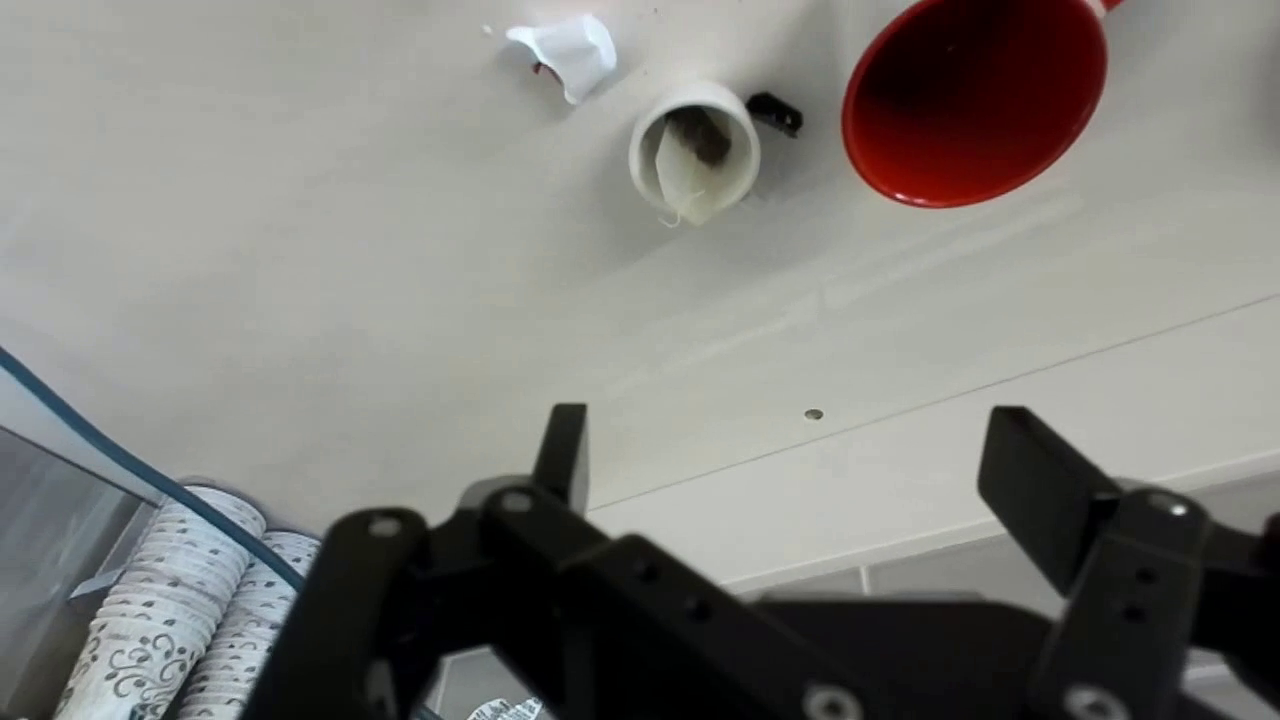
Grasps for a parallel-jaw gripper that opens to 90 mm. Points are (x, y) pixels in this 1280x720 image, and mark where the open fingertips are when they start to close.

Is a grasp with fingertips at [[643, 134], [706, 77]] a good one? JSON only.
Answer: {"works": false, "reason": "too_narrow"}

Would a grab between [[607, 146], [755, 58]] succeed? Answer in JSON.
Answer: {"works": true}

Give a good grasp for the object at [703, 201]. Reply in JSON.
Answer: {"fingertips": [[611, 131], [777, 126]]}

